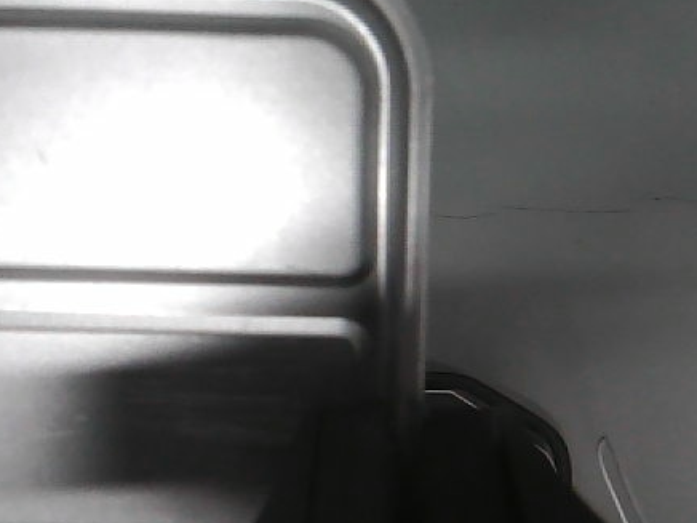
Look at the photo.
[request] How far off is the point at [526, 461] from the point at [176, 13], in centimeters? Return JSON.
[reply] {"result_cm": 7.7}
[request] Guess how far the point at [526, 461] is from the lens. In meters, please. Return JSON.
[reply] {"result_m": 0.095}
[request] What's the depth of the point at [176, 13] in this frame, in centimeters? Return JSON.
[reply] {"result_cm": 11.3}
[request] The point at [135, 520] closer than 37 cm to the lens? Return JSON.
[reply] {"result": true}
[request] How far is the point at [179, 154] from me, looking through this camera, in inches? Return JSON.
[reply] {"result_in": 4.8}
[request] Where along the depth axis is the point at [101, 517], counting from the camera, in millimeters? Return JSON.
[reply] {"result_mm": 148}
